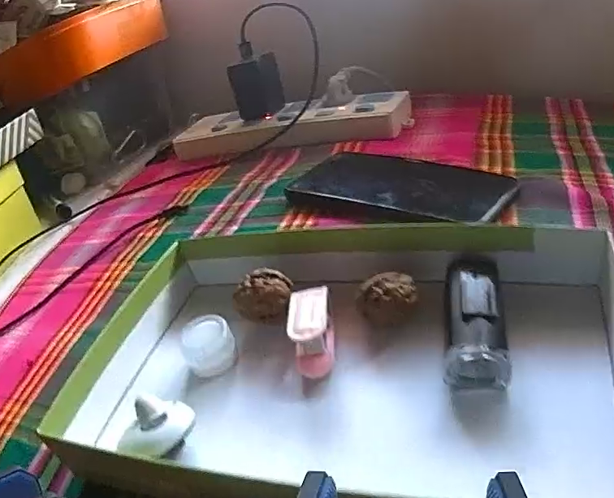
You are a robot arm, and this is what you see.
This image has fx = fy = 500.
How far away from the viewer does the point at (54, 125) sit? 57.9 centimetres
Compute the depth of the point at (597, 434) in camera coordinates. 15.5 centimetres
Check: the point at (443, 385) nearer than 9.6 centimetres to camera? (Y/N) N
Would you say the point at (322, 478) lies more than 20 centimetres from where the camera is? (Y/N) N
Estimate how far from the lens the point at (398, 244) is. 25.1 centimetres
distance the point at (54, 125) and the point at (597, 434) 65.6 centimetres
